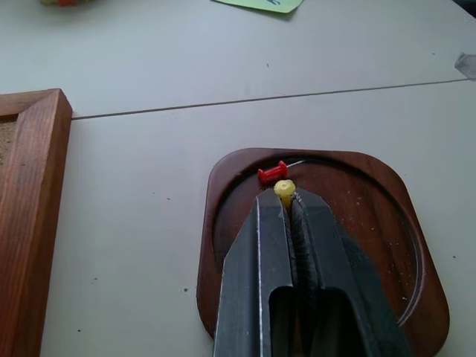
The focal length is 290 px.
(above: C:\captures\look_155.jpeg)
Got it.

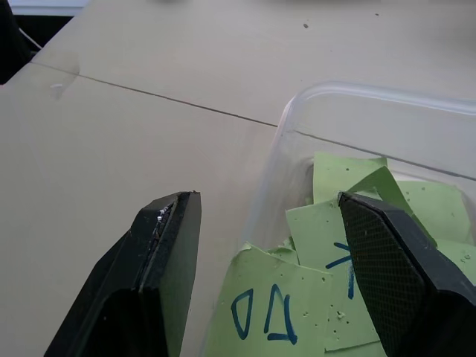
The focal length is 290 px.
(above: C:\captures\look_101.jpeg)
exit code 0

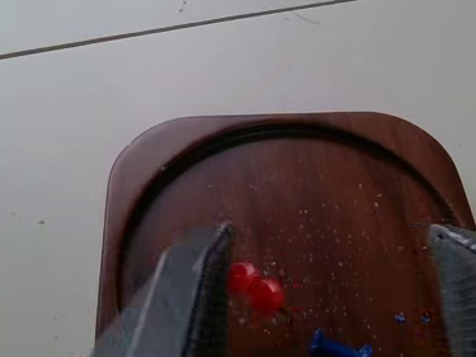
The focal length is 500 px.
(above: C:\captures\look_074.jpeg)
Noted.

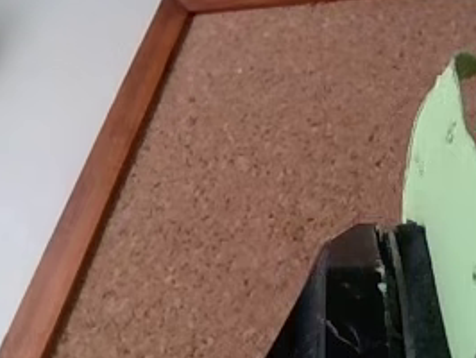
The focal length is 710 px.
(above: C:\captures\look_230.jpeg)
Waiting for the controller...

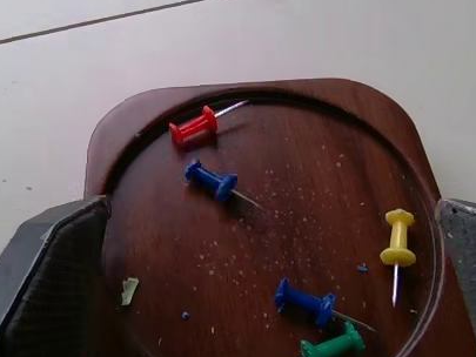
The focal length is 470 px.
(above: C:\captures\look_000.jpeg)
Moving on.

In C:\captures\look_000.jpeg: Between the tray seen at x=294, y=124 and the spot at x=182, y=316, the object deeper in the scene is the tray seen at x=294, y=124.
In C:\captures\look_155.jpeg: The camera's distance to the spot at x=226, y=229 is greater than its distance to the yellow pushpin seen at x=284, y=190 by 3.6 centimetres.
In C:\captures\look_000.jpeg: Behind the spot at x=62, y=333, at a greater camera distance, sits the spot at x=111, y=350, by 3.9 centimetres.
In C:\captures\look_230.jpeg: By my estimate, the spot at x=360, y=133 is 24.6 centimetres from the camera.
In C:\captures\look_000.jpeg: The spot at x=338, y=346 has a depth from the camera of 12.0 centimetres.
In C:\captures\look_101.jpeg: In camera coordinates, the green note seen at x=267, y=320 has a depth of 13.8 centimetres.
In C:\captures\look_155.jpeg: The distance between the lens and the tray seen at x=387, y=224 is 13.9 centimetres.
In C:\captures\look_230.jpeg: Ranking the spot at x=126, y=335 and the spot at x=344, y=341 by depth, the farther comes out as the spot at x=126, y=335.
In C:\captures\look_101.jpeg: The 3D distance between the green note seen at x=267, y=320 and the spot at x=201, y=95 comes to 18.8 centimetres.
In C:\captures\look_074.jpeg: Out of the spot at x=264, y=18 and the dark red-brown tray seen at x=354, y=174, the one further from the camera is the spot at x=264, y=18.
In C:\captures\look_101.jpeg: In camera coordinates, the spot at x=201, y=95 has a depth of 25.5 centimetres.
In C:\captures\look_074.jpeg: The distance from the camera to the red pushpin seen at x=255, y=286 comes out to 13.1 centimetres.
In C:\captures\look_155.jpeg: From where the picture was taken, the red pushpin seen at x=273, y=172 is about 14.8 centimetres away.
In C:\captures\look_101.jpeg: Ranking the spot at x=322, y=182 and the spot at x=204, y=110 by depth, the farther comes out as the spot at x=204, y=110.
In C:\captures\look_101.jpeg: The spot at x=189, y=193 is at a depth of 8.8 centimetres.
